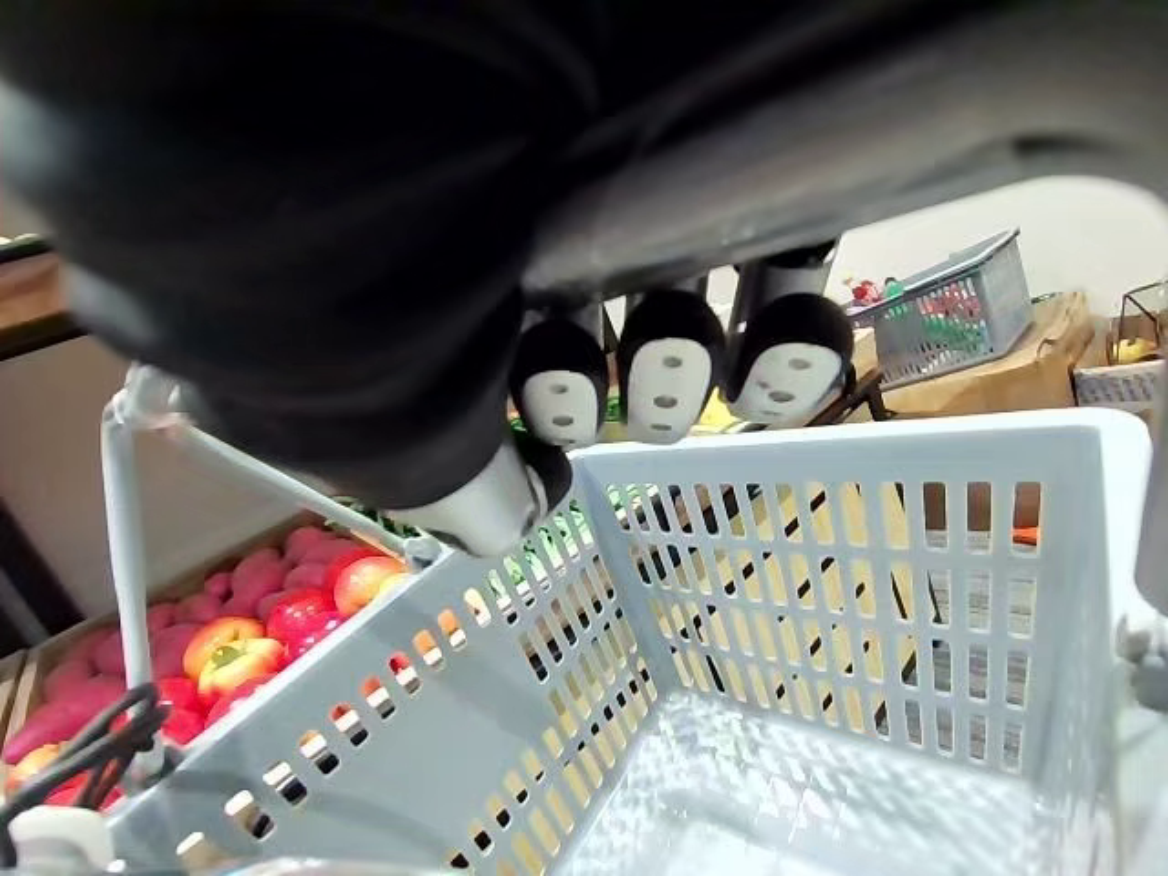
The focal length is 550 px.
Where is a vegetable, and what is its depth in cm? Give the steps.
Pixel: (225, 630)
Opposite edges: (183, 663), (252, 618)
Apparent size = √((252 − 183)² + (663 − 618)²) = 82 px
Actual size ≈ 9.1 cm
Distance = focal length × actual size ÷ apparent size = 550 × 9.1 ÷ 82 = 61.0 cm
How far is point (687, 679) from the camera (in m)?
0.367
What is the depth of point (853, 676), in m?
0.289
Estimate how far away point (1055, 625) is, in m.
0.214
